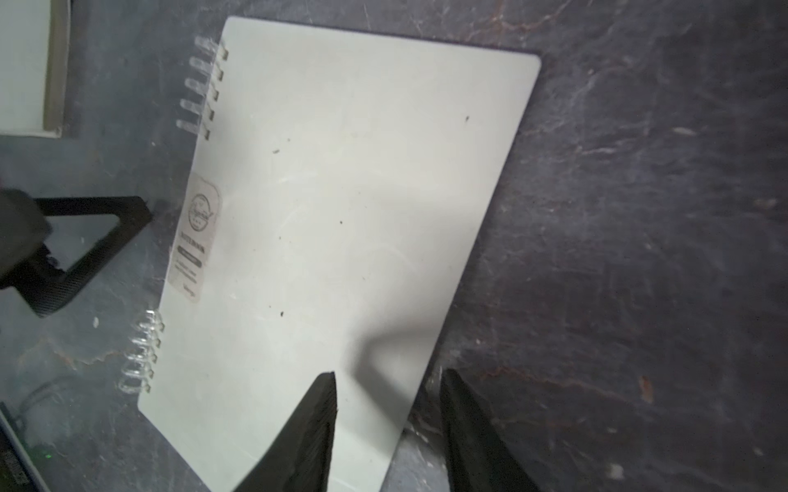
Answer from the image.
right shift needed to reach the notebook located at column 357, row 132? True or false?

false

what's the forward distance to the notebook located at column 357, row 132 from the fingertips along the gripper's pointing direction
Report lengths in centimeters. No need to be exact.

6cm

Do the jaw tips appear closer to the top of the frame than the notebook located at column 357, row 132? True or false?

false

